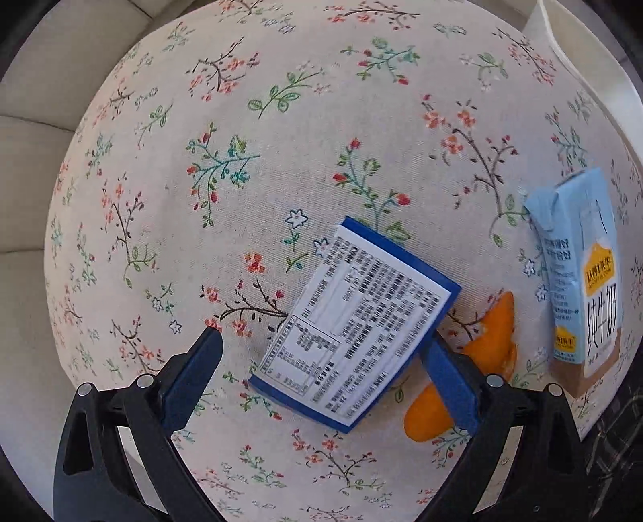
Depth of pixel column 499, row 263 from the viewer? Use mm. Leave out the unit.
97
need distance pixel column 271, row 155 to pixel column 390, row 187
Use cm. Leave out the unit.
5.9
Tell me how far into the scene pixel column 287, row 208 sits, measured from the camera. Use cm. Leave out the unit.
11.3
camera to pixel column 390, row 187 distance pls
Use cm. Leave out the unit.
10.4
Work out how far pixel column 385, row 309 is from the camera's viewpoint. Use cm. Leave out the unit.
9.1
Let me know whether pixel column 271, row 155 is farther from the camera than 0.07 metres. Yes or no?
yes
